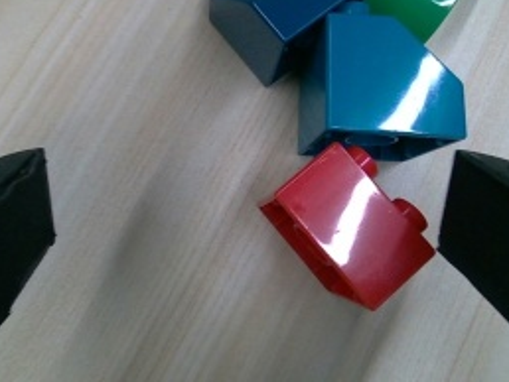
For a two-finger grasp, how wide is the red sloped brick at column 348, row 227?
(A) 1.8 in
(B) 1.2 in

(B)

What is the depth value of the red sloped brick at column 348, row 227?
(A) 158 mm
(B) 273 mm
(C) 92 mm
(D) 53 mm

(C)

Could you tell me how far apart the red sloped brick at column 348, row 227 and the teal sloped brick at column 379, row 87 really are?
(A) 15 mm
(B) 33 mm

(B)

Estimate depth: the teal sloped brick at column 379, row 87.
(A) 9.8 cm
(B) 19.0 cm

(A)

